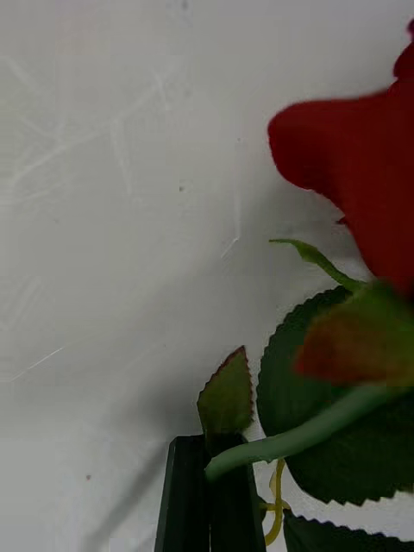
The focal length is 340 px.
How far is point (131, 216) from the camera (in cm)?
8.7
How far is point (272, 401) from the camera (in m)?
0.089
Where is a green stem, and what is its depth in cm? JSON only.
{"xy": [355, 403], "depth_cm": 7.6}
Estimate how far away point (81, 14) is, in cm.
7.1
